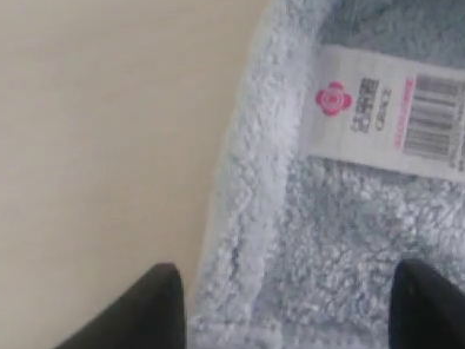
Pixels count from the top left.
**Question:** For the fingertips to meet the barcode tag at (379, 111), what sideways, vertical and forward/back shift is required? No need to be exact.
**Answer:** Right by 2 cm, up by 4 cm, forward by 4 cm

